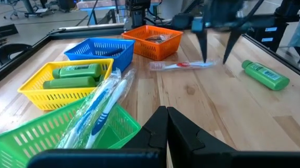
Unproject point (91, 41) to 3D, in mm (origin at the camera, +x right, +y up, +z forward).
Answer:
(-166, 121, 486)

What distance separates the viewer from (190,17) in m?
0.35

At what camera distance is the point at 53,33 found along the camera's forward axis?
688 millimetres

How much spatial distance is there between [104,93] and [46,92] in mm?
124

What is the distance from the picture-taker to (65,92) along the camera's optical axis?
0.933 ft

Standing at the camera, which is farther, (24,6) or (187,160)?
(24,6)

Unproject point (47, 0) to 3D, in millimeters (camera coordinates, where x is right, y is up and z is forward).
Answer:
(-2405, 1965, 4018)

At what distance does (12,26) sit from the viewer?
3.14 m

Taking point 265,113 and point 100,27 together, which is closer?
point 265,113

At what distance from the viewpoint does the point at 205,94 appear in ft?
1.08

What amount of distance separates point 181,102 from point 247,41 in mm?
371

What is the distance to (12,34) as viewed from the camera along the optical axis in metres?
3.11

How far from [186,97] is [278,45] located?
2.011 feet

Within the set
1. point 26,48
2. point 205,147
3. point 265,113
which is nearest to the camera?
point 205,147

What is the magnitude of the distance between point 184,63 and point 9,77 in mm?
454

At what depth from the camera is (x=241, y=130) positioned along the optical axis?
0.829 feet

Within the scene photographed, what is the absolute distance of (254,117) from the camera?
273 millimetres
